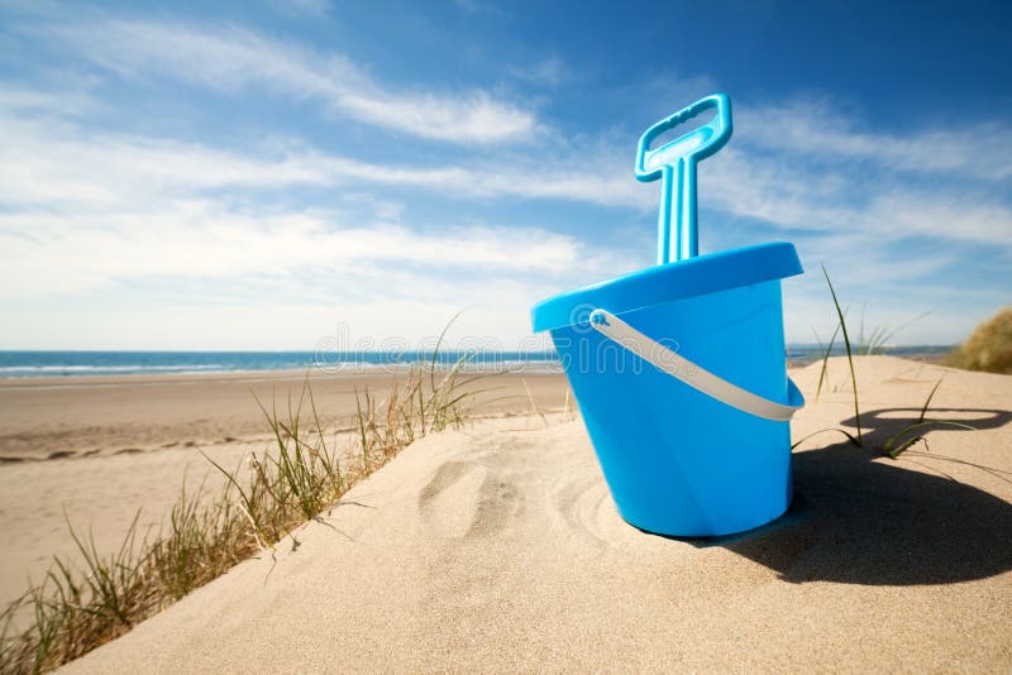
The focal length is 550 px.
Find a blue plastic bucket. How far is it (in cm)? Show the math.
Pixel: (668, 405)
Edges: (663, 266), (711, 534)
Span in pixels = √((711 − 663)² + (534 − 266)²) = 272 px
Actual span ≈ 14.6 cm
Depth = focal length × actual span ÷ span in pixels = 550 × 14.6 ÷ 272 = 29.5 cm
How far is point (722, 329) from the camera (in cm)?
27.8
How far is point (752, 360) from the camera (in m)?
0.29
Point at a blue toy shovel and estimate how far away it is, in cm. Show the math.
Pixel: (682, 173)
Edges: (662, 264), (698, 100)
Span in pixels = √((698 − 662)² + (264 − 100)²) = 168 px
Actual span ≈ 11.7 cm
Depth = focal length × actual span ÷ span in pixels = 550 × 11.7 ÷ 168 = 38.3 cm
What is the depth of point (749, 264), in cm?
26.5
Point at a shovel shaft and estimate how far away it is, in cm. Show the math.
Pixel: (677, 212)
Edges: (673, 262), (682, 157)
Span in pixels = √((682 − 673)² + (262 − 157)²) = 105 px
Actual span ≈ 7.2 cm
Depth = focal length × actual span ÷ span in pixels = 550 × 7.2 ÷ 105 = 37.7 cm
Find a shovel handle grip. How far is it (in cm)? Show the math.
Pixel: (686, 142)
Edges: (635, 170), (730, 108)
Span in pixels = √((730 − 635)² + (170 − 108)²) = 113 px
Actual span ≈ 8.1 cm
Depth = focal length × actual span ÷ span in pixels = 550 × 8.1 ÷ 113 = 39.4 cm
